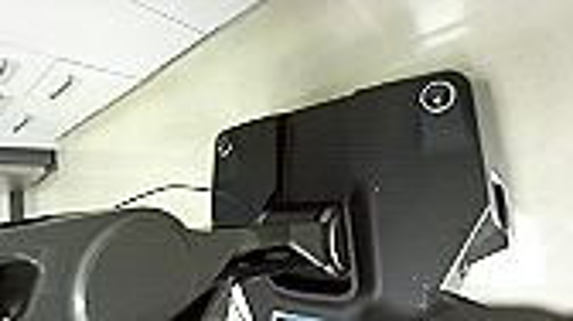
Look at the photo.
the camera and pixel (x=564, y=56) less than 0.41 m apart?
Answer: No.
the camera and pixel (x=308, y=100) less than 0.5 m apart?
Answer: No.
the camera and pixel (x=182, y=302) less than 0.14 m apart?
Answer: No.
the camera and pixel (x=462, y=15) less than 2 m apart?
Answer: Yes.
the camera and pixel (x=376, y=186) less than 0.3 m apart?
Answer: No.
